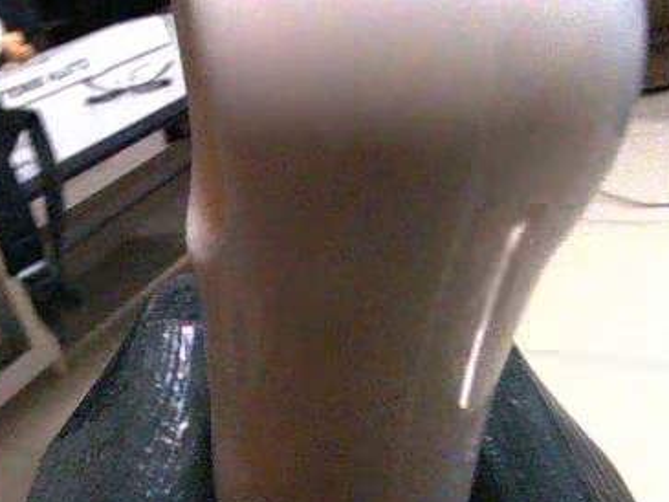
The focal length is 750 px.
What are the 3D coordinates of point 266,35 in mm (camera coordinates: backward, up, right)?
(-60, 18, -6)

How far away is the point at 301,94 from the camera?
6.1 centimetres

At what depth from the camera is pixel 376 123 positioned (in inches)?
2.40

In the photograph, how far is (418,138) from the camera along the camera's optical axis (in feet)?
0.202

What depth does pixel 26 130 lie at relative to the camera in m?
0.698

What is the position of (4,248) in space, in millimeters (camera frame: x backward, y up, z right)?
(-600, 2, -276)

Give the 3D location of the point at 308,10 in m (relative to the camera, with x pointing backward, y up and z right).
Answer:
(-0.059, 0.019, -0.002)

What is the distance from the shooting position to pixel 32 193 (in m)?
0.689

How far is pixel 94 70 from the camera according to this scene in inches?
43.03

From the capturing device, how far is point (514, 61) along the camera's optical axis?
2.42 inches

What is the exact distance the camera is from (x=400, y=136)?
61 mm

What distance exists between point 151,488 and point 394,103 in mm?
35

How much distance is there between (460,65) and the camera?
0.060 metres
